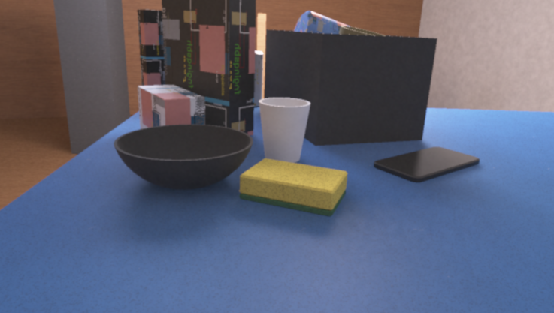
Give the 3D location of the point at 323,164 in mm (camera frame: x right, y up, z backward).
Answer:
(64, -10, -551)

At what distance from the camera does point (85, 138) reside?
8.902 feet

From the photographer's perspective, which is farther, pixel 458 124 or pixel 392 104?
pixel 458 124

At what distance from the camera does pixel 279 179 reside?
0.41 metres

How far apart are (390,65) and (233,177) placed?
31.9cm

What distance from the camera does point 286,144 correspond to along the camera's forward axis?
0.54 metres

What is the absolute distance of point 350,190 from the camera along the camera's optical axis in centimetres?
46.4

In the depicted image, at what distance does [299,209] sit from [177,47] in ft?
1.32

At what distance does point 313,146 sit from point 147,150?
0.25m

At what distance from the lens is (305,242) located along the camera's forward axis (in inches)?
13.66

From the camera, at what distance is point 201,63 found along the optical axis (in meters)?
0.65

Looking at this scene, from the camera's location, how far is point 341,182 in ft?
1.37

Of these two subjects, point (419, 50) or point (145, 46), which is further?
point (145, 46)

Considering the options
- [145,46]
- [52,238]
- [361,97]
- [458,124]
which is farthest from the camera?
[458,124]

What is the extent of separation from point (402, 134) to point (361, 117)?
0.09 m

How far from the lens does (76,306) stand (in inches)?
10.30

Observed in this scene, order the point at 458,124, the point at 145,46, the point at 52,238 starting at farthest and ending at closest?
1. the point at 458,124
2. the point at 145,46
3. the point at 52,238

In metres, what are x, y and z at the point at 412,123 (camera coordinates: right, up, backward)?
(0.228, 0.056, -0.677)

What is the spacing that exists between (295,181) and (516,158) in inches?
15.89

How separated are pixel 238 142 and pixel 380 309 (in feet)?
0.96

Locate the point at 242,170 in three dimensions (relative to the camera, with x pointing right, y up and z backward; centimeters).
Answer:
(-4.3, -1.8, -51.4)

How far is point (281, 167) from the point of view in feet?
1.48
